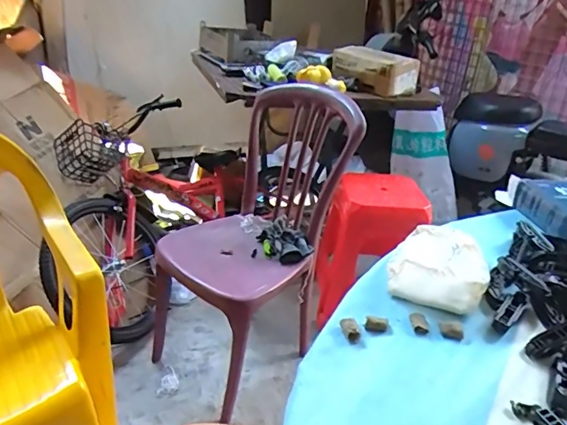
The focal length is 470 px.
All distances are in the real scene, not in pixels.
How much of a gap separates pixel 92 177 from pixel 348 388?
1.694 metres

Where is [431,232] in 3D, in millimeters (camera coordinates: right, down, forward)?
(204, 27, 643)

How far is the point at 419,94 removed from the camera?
1991mm

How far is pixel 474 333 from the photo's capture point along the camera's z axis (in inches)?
19.65

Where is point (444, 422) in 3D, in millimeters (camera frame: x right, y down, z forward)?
(136, 177, 394)

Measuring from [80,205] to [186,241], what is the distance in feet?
1.718

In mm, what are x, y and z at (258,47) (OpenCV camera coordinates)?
(-109, -718, 2026)

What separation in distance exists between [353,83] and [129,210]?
3.413ft

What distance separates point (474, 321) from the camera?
0.516 meters

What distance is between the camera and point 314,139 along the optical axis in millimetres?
1482

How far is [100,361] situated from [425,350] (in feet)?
2.555

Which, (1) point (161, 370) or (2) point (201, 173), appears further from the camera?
(2) point (201, 173)

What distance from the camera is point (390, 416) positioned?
396 mm

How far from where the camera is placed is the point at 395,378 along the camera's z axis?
43.5 centimetres

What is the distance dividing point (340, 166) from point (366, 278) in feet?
2.476

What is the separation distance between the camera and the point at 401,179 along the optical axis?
182.4 centimetres

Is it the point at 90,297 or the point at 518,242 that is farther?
the point at 90,297

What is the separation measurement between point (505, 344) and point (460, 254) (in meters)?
0.124

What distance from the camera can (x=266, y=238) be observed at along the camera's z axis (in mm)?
1415

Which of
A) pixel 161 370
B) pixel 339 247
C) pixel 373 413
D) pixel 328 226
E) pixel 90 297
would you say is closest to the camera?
pixel 373 413

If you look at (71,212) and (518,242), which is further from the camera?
(71,212)

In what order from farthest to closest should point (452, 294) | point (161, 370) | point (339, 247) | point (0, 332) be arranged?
point (339, 247) > point (161, 370) > point (0, 332) > point (452, 294)

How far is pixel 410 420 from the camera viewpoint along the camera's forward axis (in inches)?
15.48
